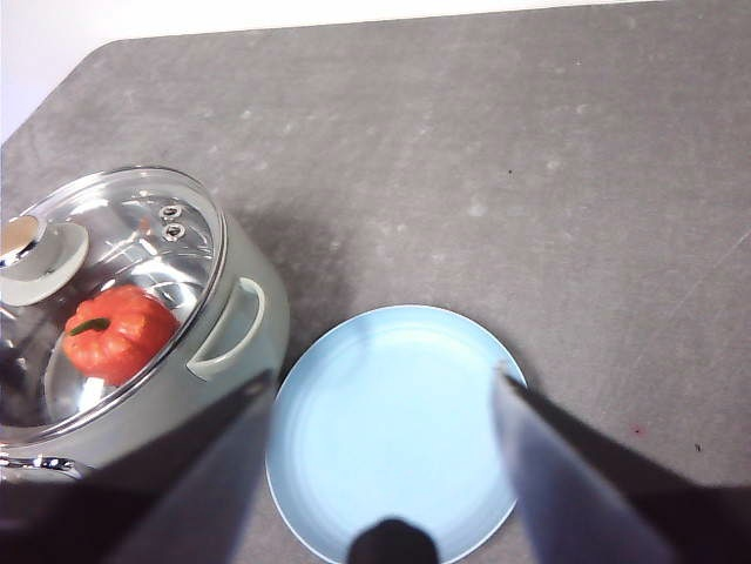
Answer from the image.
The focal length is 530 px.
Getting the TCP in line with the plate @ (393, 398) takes 8 millimeters to the right and 166 millimeters down.
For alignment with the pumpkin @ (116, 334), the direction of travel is left.
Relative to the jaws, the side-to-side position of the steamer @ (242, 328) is 99 millimeters to the left.
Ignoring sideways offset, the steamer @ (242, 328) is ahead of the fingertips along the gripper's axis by 218 millimeters.
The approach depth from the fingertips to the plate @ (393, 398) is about 241 millimeters.
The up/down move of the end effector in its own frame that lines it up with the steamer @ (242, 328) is 93 millimeters down.
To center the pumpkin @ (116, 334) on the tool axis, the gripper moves 197 millimeters to the left and 107 millimeters down.
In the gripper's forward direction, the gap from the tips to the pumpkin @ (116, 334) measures 237 millimeters.
